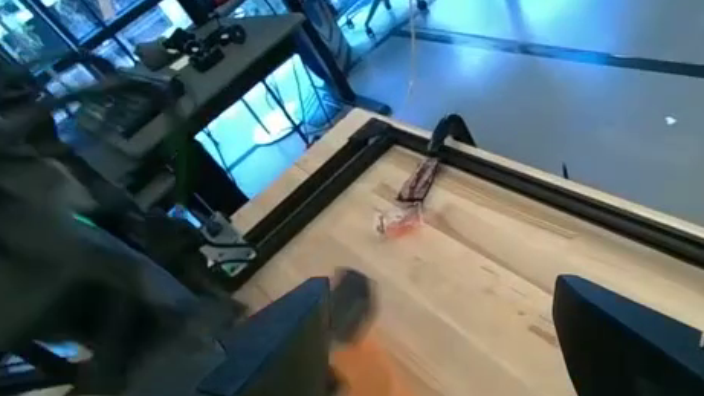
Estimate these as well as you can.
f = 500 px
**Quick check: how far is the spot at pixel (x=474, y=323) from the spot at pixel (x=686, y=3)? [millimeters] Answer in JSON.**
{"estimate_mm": 2350}

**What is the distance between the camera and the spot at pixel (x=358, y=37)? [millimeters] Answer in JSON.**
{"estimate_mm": 3531}

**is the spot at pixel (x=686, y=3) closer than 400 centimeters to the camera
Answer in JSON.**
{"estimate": true}

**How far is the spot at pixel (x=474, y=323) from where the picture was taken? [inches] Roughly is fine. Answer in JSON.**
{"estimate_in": 20}

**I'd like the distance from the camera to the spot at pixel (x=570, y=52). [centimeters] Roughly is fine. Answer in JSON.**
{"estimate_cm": 229}

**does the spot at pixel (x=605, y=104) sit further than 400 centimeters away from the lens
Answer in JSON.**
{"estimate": false}

